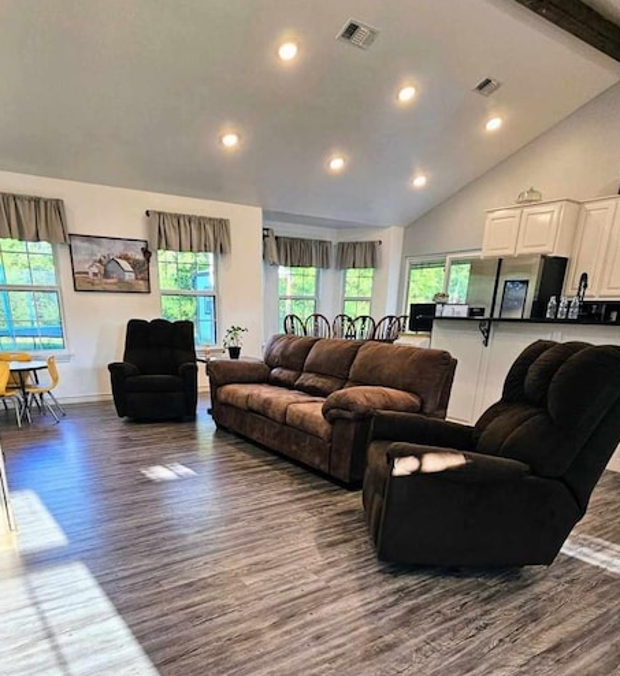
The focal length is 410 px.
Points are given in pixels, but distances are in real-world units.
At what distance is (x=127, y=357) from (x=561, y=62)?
5.53 m

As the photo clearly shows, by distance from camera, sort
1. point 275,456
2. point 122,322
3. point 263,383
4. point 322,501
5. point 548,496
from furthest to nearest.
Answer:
point 122,322, point 263,383, point 275,456, point 322,501, point 548,496

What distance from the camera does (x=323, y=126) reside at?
4802 mm

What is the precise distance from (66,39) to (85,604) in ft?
12.9

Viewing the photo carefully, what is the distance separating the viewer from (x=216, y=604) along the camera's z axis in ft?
5.29

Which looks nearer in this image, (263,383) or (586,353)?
(586,353)

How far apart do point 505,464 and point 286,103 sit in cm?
406

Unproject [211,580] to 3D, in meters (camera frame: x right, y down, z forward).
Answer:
(-0.45, 1.11, 1.75)

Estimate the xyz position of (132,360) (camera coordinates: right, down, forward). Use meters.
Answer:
(-2.02, 0.27, 4.43)

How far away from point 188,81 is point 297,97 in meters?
1.09

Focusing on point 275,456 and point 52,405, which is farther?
point 52,405

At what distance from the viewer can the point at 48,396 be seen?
494 centimetres

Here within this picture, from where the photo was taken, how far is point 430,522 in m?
1.78

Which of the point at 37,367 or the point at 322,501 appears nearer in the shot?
the point at 322,501

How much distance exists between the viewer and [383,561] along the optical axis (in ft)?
6.41

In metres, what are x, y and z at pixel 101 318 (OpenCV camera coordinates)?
(-2.67, -0.23, 5.03)

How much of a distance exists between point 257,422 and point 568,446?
223 cm

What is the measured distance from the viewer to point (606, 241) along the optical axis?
507cm

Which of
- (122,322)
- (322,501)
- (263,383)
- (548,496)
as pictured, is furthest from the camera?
(122,322)

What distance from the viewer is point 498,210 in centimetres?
587

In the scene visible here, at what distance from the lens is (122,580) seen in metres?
1.70

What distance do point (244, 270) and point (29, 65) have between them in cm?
333

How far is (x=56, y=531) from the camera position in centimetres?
204
